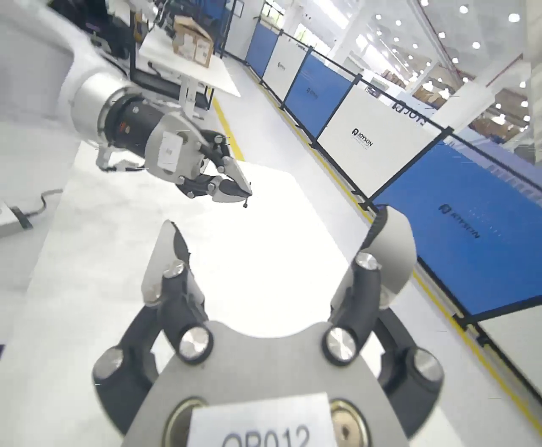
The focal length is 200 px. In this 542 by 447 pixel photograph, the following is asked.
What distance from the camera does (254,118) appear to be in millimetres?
2684

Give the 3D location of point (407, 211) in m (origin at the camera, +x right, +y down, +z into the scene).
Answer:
(1.479, -0.017, 2.104)

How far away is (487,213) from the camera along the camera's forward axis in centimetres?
164.4

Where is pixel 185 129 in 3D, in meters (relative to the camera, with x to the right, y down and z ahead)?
(-0.091, -0.086, 0.194)

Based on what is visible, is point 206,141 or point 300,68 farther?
point 300,68

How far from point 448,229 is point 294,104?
300.9 cm

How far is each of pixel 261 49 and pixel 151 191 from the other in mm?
5302

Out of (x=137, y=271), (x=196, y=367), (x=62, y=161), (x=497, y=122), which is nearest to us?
(x=196, y=367)

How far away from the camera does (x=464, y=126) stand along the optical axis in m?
3.280

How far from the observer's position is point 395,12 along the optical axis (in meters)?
3.684

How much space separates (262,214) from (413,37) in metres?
5.586

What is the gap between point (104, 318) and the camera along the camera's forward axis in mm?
223

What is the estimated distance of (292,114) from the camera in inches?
138.98

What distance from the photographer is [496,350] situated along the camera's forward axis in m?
1.618

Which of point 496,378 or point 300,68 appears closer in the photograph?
point 496,378

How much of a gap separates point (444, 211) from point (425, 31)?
4097mm

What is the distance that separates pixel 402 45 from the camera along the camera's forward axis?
3.955 metres

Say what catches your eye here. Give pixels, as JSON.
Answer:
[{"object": "zip tie", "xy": [245, 204]}]
